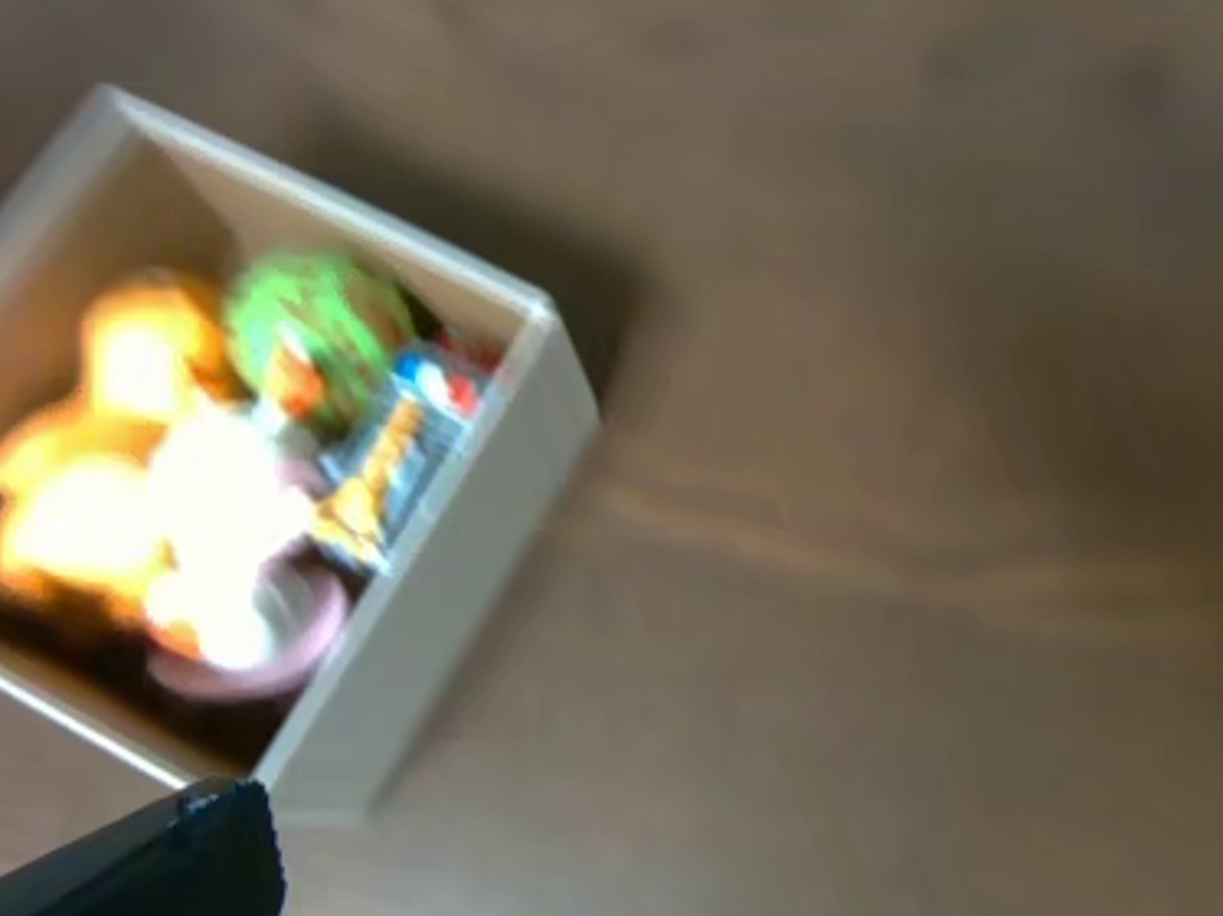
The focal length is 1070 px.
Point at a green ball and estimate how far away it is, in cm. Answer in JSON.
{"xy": [312, 296], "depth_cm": 38.5}
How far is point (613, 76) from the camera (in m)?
0.514
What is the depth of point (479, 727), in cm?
41.9
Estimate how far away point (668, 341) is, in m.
0.471
